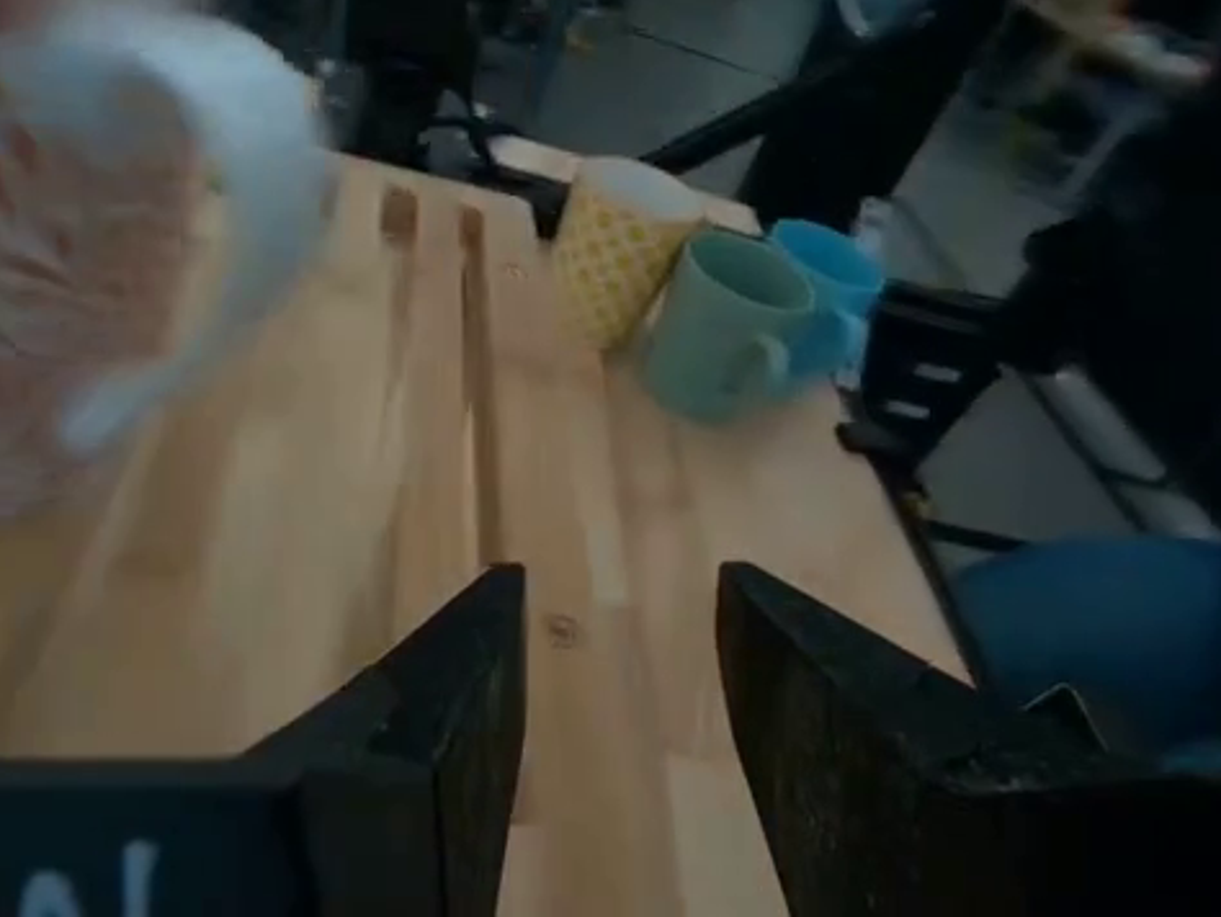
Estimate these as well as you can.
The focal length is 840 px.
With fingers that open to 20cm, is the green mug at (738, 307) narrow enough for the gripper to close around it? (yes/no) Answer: Yes.
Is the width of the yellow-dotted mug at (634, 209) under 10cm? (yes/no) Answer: Yes.
